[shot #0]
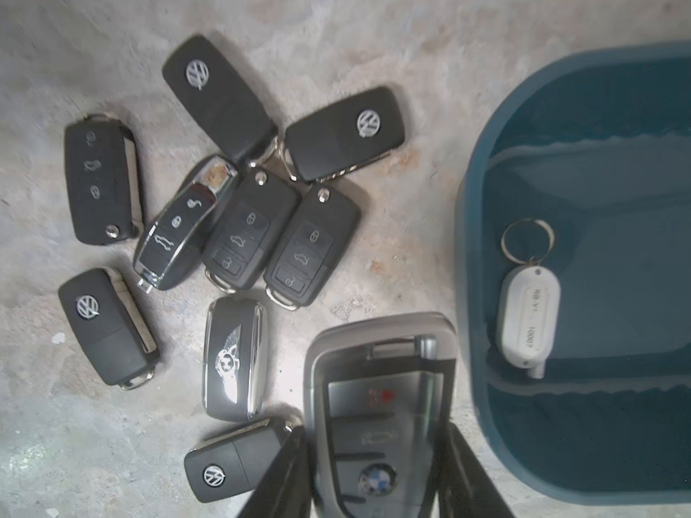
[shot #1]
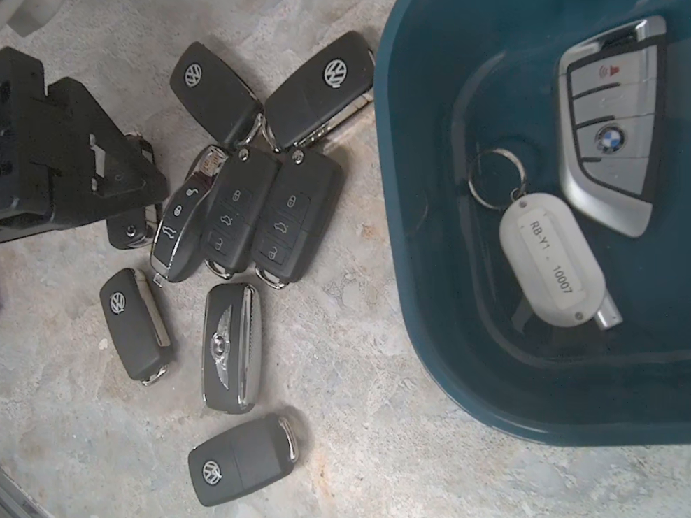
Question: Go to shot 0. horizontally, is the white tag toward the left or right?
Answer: right

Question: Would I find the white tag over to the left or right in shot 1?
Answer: right

